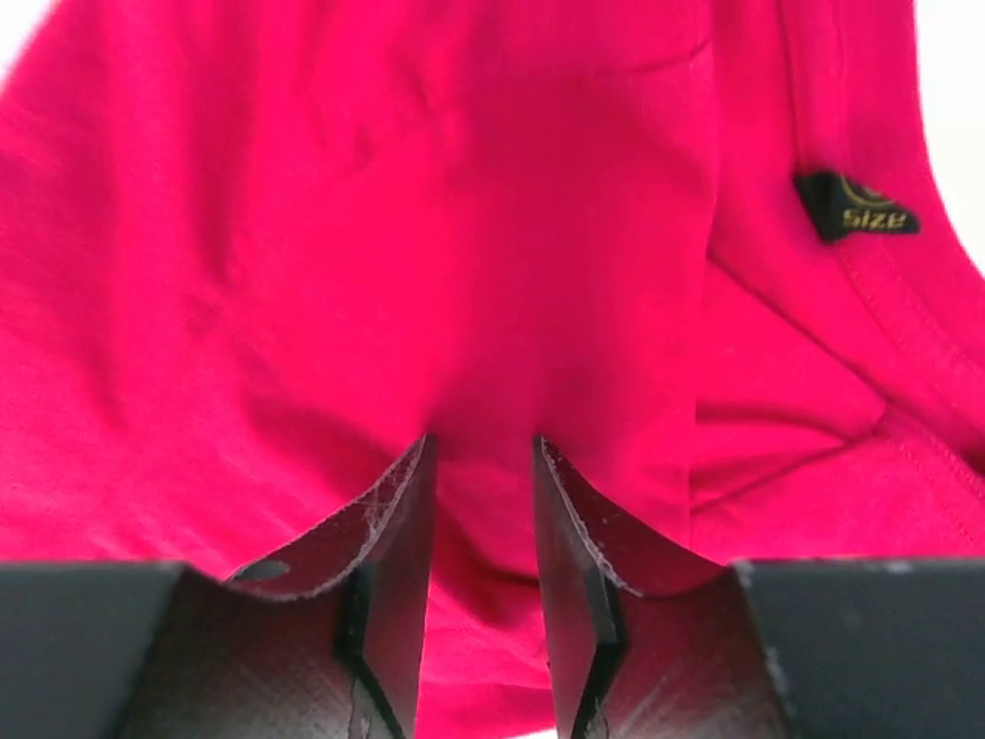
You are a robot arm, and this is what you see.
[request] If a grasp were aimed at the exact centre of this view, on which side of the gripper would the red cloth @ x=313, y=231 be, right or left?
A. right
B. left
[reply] B. left
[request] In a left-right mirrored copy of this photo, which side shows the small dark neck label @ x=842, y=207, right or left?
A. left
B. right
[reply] A. left
